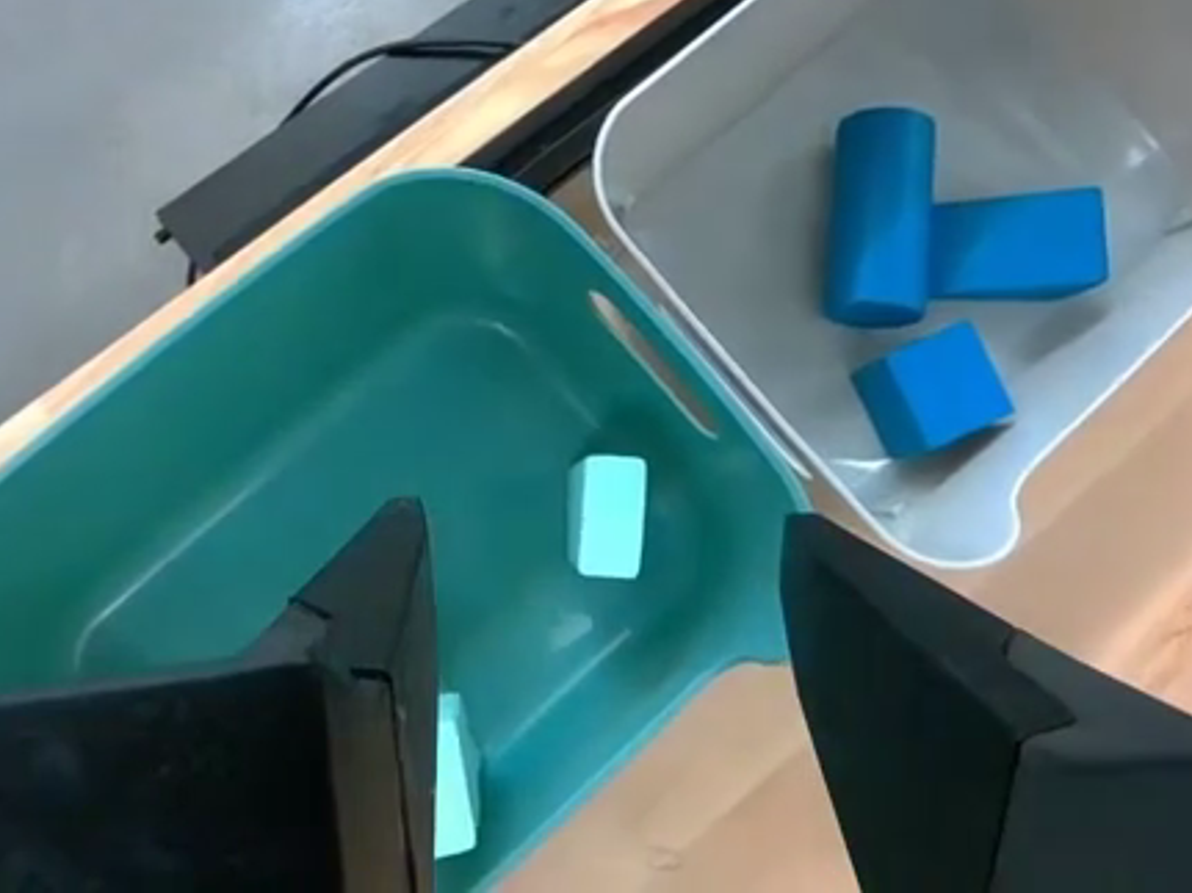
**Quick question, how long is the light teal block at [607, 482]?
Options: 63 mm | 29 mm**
29 mm

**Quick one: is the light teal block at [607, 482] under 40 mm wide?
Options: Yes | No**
Yes

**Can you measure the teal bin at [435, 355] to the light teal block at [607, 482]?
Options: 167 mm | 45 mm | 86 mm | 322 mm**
86 mm

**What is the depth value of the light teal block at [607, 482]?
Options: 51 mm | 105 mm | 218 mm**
218 mm

